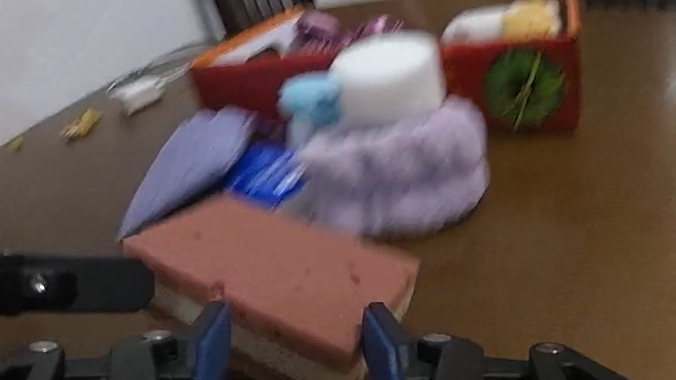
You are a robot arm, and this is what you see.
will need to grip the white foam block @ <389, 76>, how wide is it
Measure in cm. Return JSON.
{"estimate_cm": 5.7}
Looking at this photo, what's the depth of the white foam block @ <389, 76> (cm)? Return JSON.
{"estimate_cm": 26.1}
